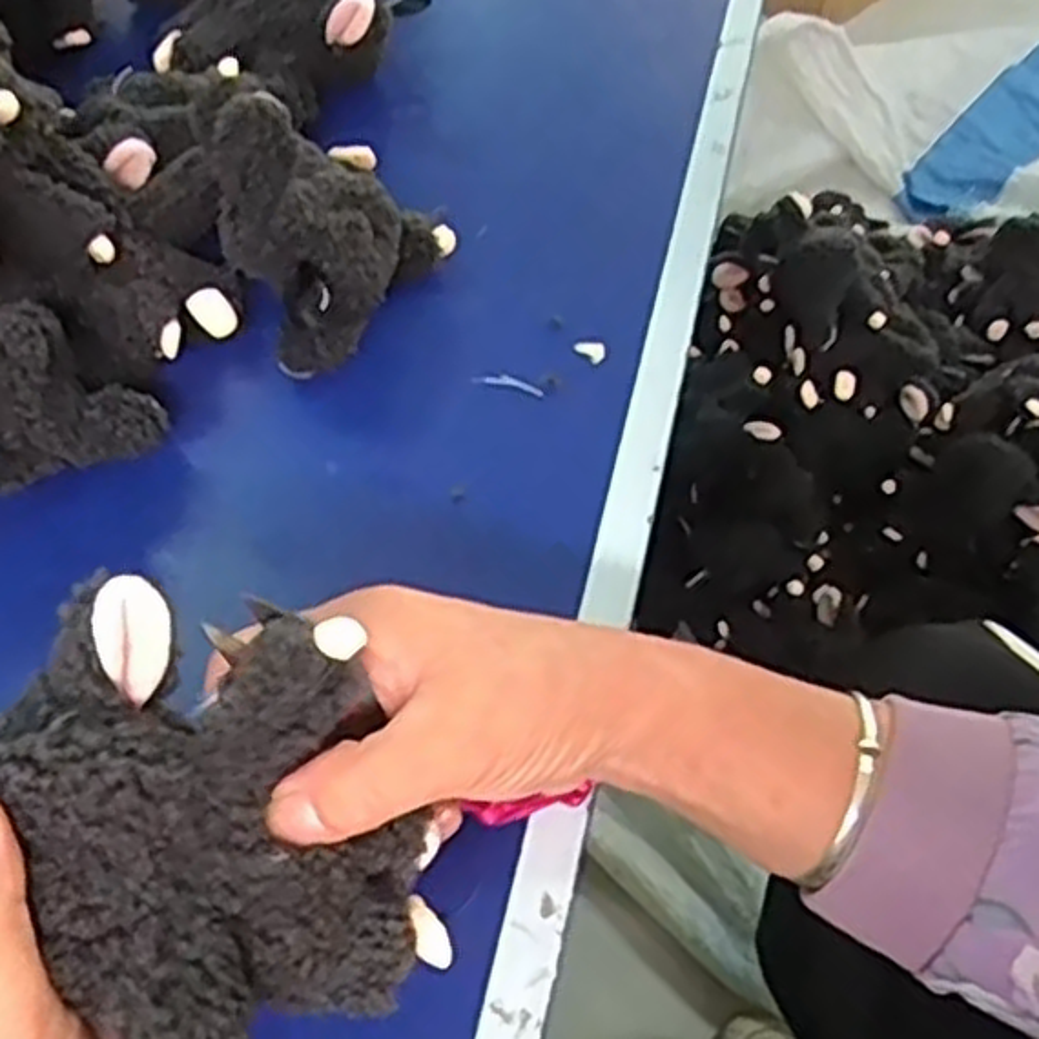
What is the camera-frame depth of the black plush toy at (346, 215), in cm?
47.2
